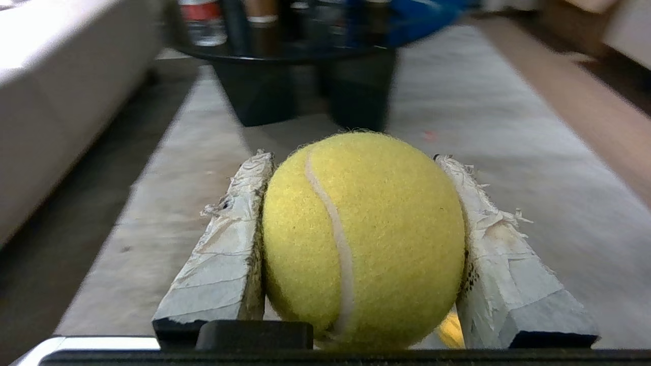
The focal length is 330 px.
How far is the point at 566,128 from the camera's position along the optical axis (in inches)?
46.65

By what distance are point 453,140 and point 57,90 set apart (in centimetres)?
125.0

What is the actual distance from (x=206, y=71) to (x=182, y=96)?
25.7cm

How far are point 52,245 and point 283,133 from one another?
793 mm

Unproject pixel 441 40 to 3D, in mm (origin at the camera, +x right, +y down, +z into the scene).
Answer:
(638, -793, 1774)

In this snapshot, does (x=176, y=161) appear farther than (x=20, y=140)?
Yes

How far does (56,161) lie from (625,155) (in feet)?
5.78

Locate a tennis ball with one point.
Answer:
(361, 239)

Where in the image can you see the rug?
[508, 152]

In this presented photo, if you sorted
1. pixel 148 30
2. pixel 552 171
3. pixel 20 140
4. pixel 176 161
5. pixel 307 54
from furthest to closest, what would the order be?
pixel 148 30 → pixel 176 161 → pixel 552 171 → pixel 20 140 → pixel 307 54

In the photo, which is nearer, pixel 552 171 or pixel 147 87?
pixel 552 171

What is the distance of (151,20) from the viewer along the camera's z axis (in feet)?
4.64

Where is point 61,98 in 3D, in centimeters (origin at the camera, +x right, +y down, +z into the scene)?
(-76.1, -25.1, 93.6)

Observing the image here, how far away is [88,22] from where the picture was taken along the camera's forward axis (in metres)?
1.05

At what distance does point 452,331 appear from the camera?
2.053 ft

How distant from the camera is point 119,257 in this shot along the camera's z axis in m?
0.89

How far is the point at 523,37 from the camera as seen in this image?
176.5cm

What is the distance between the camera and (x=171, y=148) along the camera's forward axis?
4.032ft

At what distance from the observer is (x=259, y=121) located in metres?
1.28
